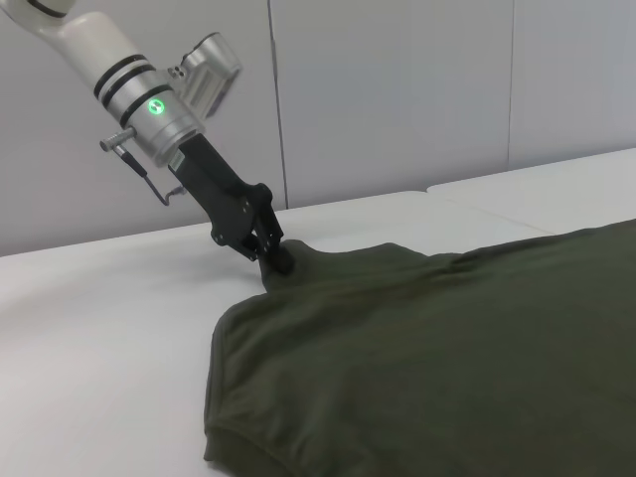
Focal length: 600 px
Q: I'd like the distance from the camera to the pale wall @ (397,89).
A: 894 mm
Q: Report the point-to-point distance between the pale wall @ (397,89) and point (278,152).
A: 204 mm
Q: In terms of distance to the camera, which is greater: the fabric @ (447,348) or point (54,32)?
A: Point (54,32)
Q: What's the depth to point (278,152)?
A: 851 mm
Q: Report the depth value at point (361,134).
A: 891 mm
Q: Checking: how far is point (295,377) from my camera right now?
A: 391 mm
